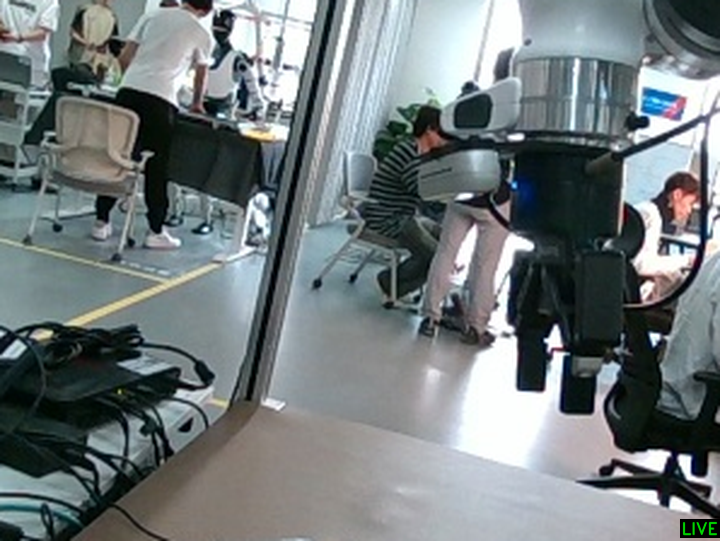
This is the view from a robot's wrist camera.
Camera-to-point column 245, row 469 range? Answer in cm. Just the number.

124.8

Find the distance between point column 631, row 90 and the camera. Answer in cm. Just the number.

60.1

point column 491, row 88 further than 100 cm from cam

No.

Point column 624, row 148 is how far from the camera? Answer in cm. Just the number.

59.9

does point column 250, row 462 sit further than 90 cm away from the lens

Yes.

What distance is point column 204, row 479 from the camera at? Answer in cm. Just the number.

118.9

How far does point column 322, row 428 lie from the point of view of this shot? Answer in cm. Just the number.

146.8

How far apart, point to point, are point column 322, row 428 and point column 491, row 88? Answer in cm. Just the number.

89.6

